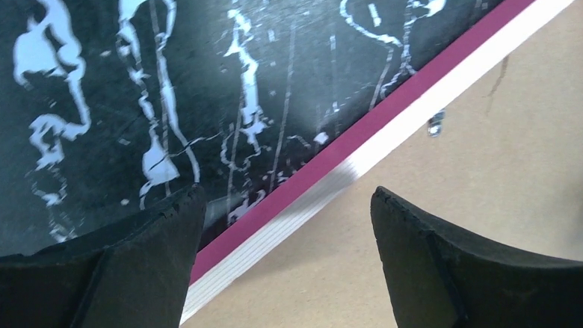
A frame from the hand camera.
how far ahead along the gripper direction is the brown backing board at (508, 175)
Answer in inches.
1.5
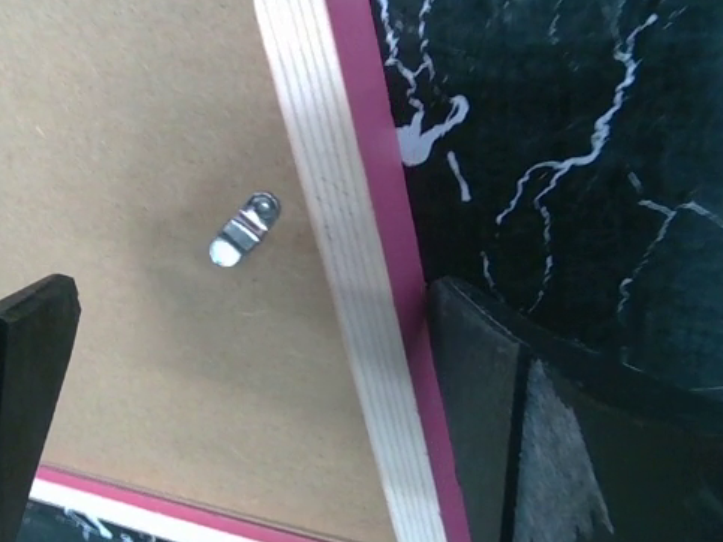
how far ahead along the gripper direction is the metal clip at (243, 232)
Answer in inches.
0.5
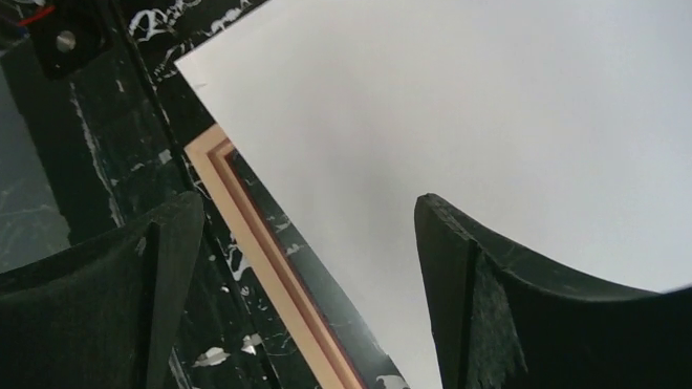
how far ahead along the gripper direction is the brown backing board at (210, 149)
Answer in inches.
5.5
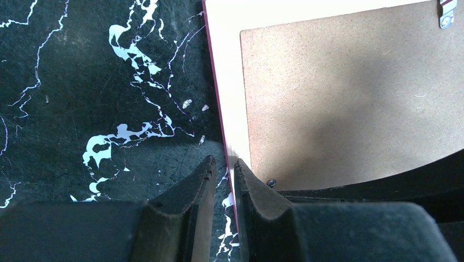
how far ahead along the gripper direction is the metal clip
Answer in inches.
2.3
